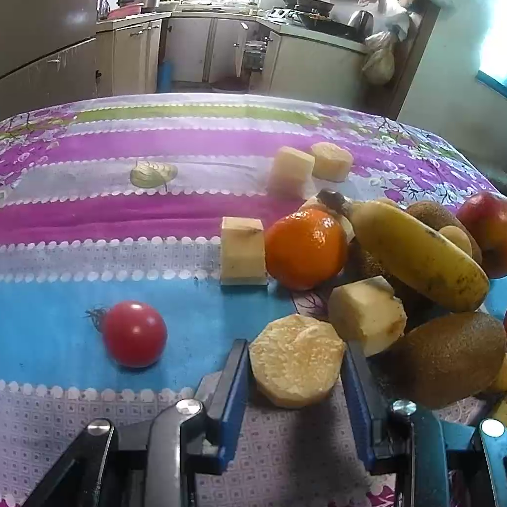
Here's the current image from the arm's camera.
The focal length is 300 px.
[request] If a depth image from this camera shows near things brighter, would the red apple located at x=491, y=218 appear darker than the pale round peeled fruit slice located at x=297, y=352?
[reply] yes
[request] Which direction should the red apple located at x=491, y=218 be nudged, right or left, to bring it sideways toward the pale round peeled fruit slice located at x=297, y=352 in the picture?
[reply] left
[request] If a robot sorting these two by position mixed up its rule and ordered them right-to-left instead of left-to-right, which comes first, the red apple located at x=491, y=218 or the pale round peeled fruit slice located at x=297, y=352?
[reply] the red apple
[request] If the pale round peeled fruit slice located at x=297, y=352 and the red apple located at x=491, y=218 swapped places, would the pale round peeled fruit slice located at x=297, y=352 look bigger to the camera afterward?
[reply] no
